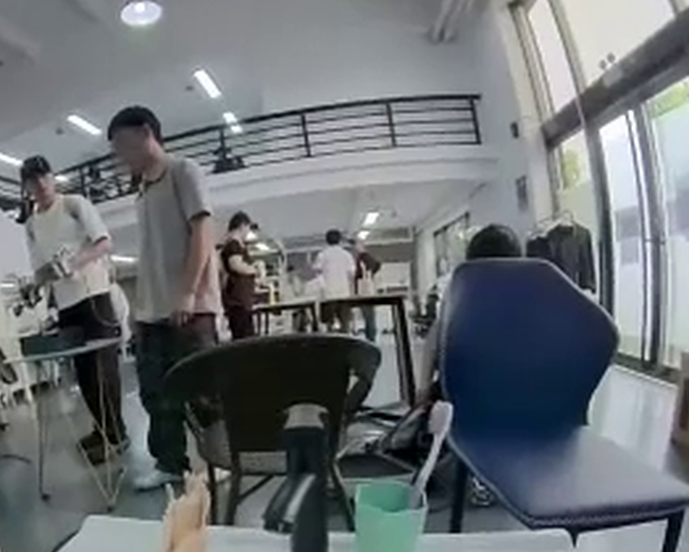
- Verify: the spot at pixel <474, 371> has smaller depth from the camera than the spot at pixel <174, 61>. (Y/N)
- Y.
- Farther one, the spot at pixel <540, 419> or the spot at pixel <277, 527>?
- The spot at pixel <540, 419>.
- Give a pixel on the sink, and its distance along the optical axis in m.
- I don't see the sink anywhere in the frame.
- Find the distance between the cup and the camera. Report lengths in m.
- 0.316 m.
